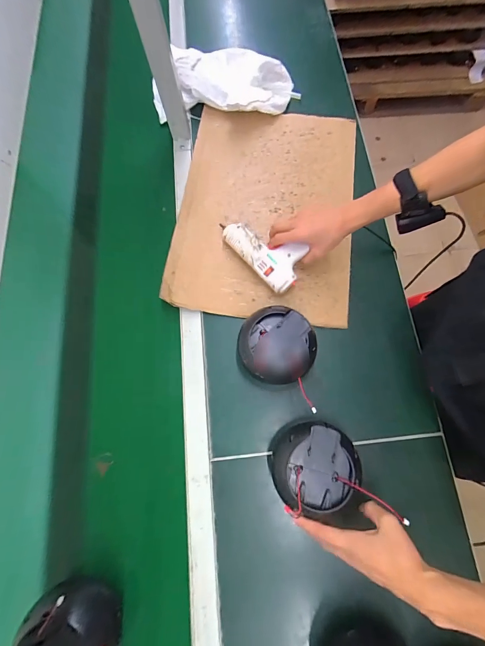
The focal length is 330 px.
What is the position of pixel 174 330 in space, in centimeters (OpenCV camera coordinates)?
(-26.0, 1.9, 125.5)

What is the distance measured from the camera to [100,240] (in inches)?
38.71

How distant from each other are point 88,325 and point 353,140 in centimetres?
94.3

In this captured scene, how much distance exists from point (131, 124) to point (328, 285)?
1.927 feet

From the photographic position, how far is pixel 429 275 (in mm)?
1422

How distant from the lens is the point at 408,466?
0.522 m

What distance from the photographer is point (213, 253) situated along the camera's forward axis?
65.6 centimetres

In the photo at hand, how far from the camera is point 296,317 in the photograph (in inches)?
21.72

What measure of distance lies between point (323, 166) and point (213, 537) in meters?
0.739

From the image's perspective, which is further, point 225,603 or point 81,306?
point 81,306

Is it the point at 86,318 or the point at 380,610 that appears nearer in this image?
the point at 380,610

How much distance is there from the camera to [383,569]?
1.356ft

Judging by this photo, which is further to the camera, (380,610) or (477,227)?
(477,227)

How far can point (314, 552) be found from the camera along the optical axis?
0.539m

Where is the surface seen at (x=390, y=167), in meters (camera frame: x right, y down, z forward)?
(0.742, -0.787, 1.545)

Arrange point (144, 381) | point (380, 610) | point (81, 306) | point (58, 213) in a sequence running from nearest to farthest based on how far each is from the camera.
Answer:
1. point (380, 610)
2. point (58, 213)
3. point (81, 306)
4. point (144, 381)

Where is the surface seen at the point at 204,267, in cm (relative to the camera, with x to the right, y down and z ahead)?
(-7.5, -11.4, 64.4)

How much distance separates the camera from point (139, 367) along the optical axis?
3.932 ft

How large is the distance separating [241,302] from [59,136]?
584mm

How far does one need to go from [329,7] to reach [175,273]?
140.7 centimetres

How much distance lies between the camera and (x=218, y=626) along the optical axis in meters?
0.528

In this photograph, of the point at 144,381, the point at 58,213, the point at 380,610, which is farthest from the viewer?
the point at 144,381

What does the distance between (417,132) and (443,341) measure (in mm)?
1562
